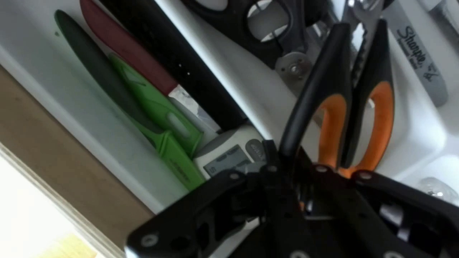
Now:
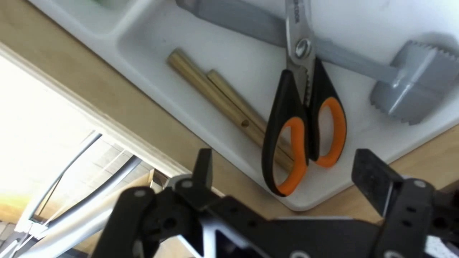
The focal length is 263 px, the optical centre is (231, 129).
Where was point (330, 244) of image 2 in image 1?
on the gripper
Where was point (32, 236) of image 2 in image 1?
out of view
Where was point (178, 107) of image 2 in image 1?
out of view
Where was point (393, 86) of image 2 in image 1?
out of view
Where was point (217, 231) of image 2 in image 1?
on the gripper
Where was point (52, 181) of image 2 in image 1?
out of view
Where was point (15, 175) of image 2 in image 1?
out of view
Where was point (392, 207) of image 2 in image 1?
on the gripper
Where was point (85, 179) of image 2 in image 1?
out of view
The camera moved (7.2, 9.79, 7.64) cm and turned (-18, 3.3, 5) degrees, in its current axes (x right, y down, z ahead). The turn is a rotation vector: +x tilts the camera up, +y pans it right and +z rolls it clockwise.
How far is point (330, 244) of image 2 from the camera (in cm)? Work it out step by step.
Match in image 1: it moves with the camera, so can't triangulate
Depth ~ 8.4 cm
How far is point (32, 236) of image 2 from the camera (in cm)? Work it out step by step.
Match in image 1: out of view, so can't triangulate
Depth ~ 73.6 cm
